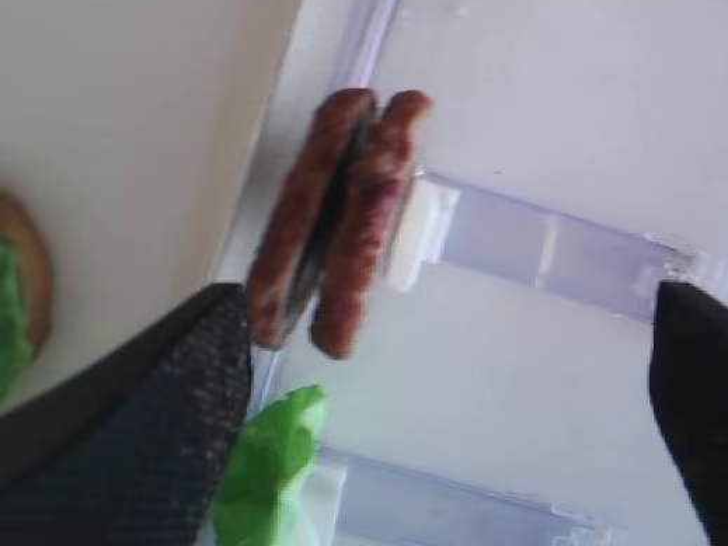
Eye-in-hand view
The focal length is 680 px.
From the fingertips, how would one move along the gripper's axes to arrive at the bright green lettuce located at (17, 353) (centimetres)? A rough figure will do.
I'd say 17 centimetres to the left, 9 centimetres down and 12 centimetres forward.
